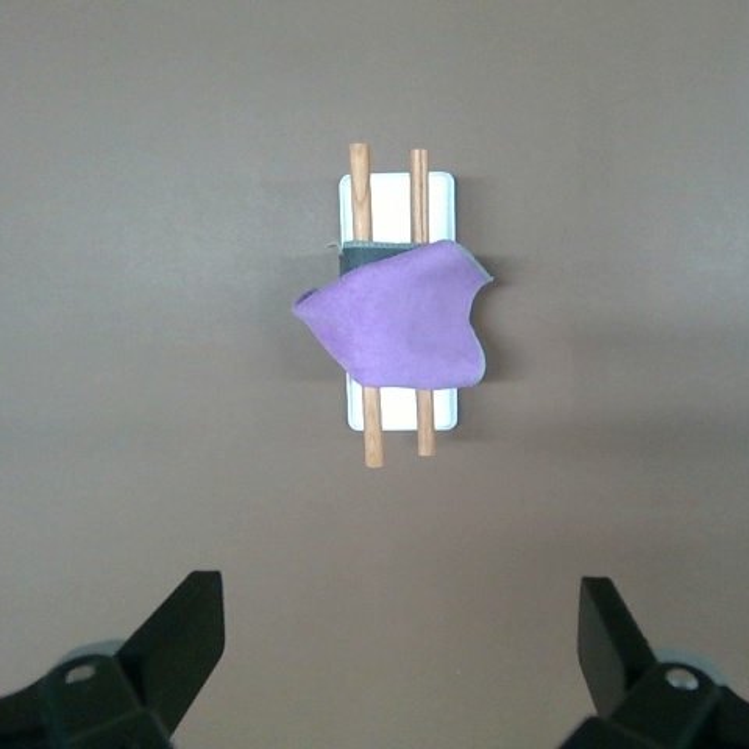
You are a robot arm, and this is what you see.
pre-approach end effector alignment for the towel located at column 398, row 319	Left 2.2 centimetres, then up 8.3 centimetres.
